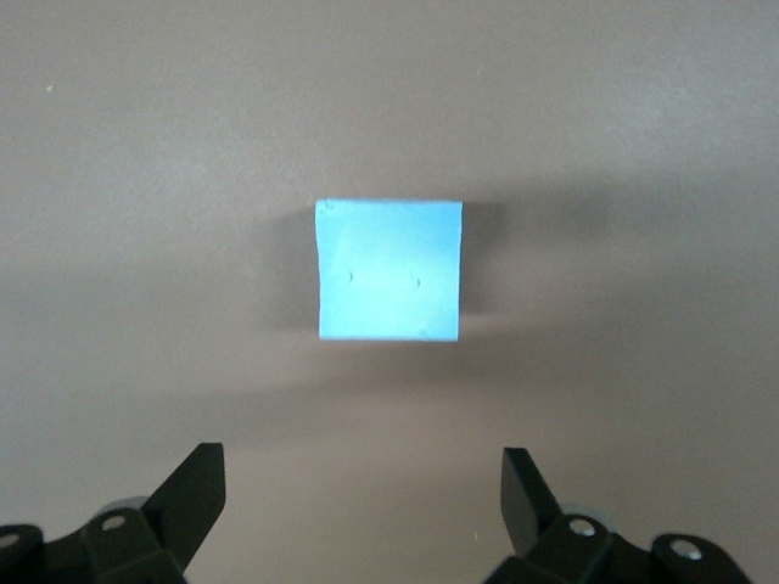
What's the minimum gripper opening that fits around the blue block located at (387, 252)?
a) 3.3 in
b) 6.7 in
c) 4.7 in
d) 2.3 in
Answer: d) 2.3 in
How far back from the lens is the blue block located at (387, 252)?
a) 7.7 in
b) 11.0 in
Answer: a) 7.7 in
